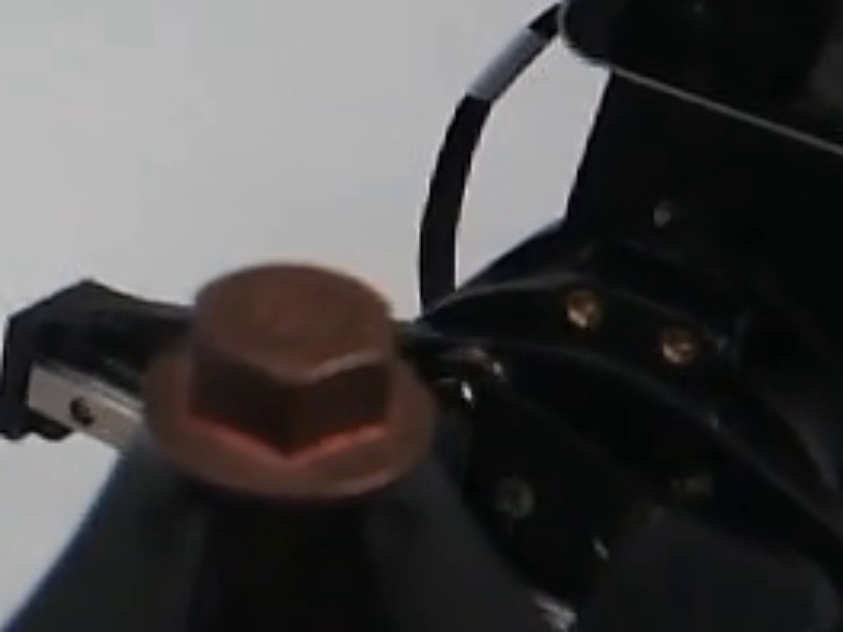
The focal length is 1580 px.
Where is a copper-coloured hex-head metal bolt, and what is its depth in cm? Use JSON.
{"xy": [290, 396], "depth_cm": 9.9}
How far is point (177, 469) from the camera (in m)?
0.101
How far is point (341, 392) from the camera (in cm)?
10.0
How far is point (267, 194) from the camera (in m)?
0.733
